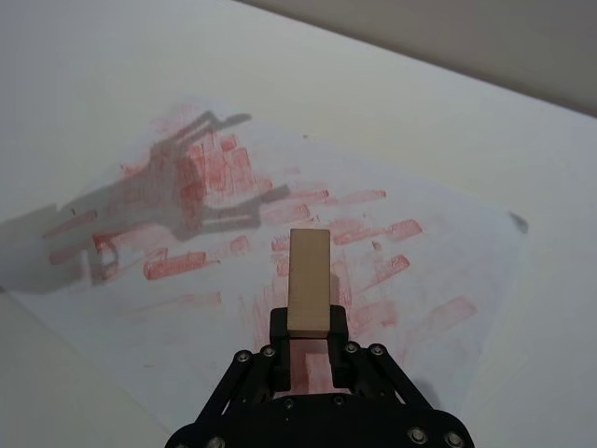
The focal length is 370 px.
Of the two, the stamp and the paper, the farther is the paper.
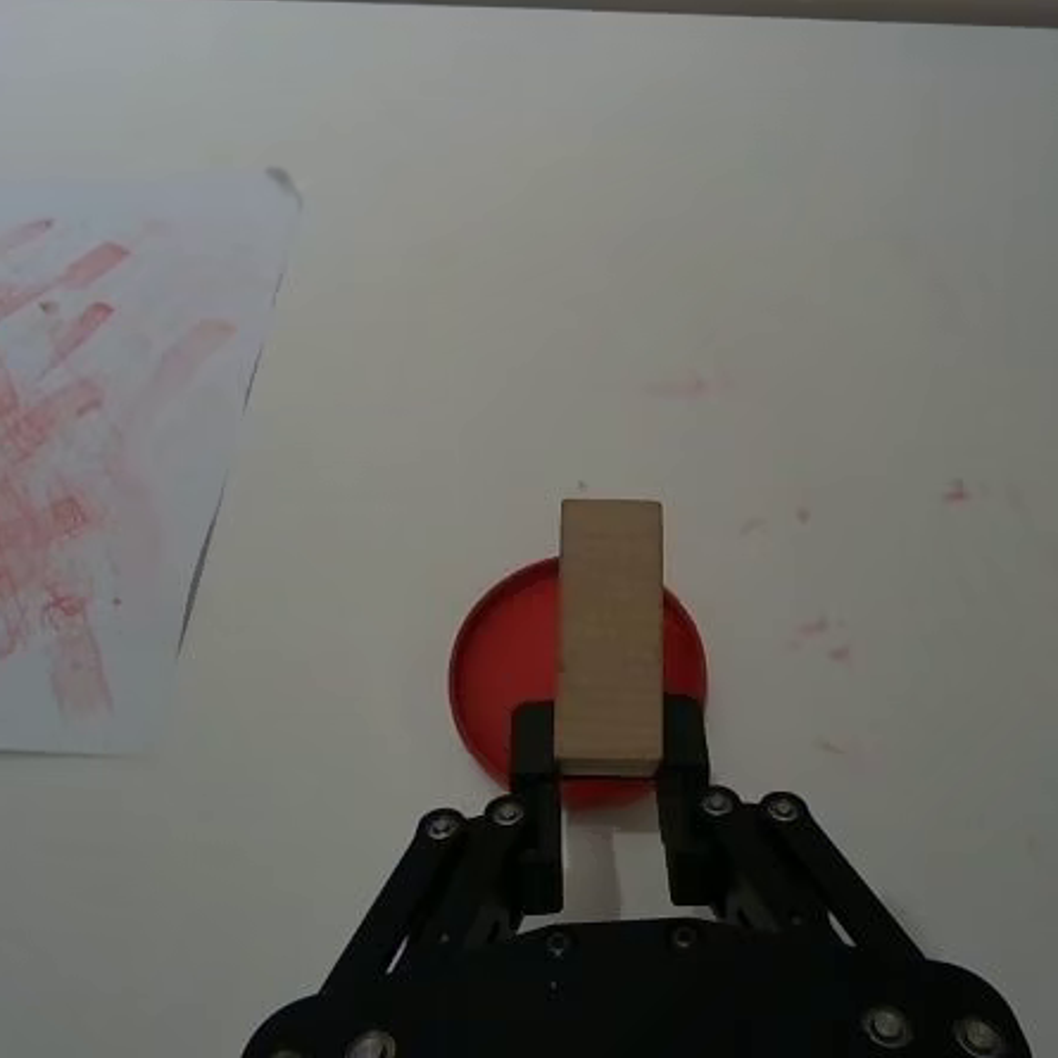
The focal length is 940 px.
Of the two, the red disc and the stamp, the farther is the red disc.
